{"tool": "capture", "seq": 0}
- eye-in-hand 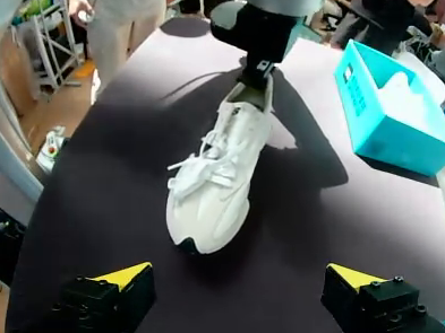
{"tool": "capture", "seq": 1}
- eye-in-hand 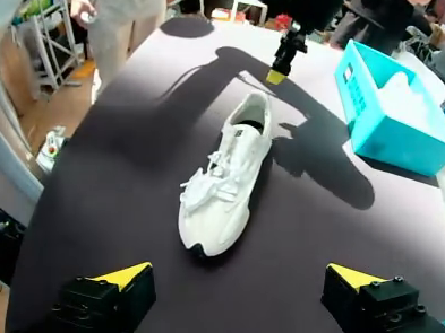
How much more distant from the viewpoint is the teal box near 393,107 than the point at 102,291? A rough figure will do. 488 mm
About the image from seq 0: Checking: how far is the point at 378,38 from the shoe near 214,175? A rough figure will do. 1378 mm
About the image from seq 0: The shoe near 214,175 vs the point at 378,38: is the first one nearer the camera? yep
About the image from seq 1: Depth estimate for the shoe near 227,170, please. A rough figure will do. 344 mm
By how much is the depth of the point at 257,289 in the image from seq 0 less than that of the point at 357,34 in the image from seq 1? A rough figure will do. 784 mm
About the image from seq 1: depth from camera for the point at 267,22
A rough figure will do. 2242 mm
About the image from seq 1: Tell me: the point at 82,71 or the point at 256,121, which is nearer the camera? the point at 256,121
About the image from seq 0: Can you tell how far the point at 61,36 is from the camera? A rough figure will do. 1538 mm
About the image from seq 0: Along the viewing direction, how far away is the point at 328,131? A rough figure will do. 534 mm
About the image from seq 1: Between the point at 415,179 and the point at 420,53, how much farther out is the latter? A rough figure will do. 1956 mm
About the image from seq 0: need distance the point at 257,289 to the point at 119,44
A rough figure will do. 1068 mm
